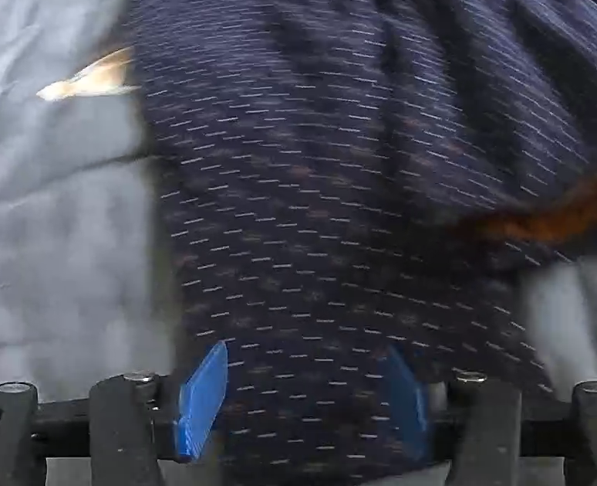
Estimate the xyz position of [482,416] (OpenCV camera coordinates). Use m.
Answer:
(0.029, 0.028, 0.087)

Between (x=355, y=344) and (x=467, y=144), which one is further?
(x=467, y=144)

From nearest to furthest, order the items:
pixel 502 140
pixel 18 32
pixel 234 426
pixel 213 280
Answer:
pixel 234 426
pixel 213 280
pixel 502 140
pixel 18 32

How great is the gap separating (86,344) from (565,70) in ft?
0.815

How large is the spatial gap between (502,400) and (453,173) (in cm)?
14.6

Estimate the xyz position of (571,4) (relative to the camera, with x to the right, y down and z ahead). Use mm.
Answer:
(164, -142, 301)

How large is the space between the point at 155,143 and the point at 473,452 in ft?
0.652

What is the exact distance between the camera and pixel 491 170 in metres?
0.227

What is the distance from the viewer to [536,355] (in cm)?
18.1

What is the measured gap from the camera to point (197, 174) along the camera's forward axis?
0.742 feet

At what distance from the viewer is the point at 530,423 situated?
90 mm

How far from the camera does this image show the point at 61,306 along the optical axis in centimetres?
19.9

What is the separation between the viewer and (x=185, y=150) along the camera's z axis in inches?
9.19

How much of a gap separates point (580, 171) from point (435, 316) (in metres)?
0.096

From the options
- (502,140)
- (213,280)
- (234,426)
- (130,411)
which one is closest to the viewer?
(130,411)

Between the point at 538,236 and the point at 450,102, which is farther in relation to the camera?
the point at 450,102

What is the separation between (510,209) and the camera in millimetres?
212

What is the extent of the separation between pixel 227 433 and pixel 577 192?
0.527ft

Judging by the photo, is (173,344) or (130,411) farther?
(173,344)

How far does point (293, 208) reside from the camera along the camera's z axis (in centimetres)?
21.7

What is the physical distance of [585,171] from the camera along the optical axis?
0.732ft

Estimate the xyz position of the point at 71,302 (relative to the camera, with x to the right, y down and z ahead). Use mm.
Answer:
(-82, 22, 200)

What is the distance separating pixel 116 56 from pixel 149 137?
7.1 centimetres
